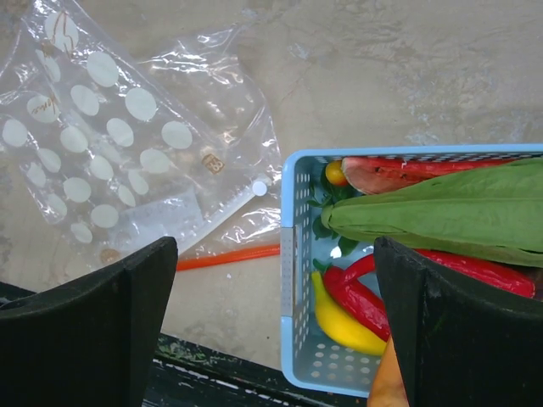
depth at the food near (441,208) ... 0.251 meters
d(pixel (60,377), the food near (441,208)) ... 0.251 meters
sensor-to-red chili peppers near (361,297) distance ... 0.317 meters
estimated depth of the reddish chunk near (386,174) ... 0.282 meters
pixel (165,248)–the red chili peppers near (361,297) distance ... 0.232 meters
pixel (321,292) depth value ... 0.347 meters
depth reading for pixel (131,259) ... 0.111 meters
